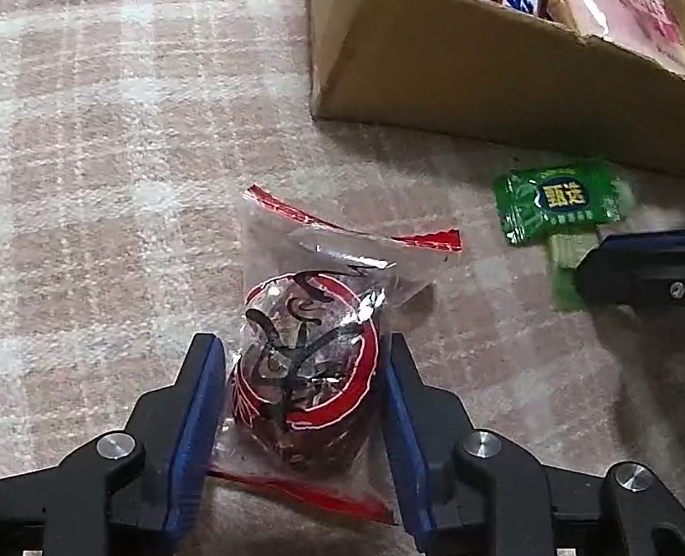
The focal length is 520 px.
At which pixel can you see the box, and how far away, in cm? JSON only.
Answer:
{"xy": [474, 60], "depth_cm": 13.0}

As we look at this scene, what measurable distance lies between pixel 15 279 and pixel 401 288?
100 mm

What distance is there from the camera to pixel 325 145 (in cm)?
15.7

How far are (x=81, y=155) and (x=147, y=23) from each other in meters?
0.057

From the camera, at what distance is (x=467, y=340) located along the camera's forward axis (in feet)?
0.489

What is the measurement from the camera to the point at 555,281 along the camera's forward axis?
0.543ft

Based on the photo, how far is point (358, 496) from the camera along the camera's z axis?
0.363 feet

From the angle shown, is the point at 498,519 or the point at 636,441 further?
the point at 636,441

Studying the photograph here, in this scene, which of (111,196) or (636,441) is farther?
(636,441)

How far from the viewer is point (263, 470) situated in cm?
10.4

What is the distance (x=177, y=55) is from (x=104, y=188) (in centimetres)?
5.5

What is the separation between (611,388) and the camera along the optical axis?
0.159 metres

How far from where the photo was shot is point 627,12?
0.169 meters

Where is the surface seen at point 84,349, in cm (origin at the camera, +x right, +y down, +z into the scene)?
(-6.4, 2.0, 11.8)

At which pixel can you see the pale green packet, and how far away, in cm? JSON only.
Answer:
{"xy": [563, 262], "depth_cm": 16.8}

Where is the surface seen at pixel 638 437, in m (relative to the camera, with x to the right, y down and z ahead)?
(0.105, 0.059, 0.155)

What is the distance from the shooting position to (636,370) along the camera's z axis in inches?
6.48

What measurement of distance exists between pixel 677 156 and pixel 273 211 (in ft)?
0.580

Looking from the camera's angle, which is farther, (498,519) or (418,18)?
(418,18)
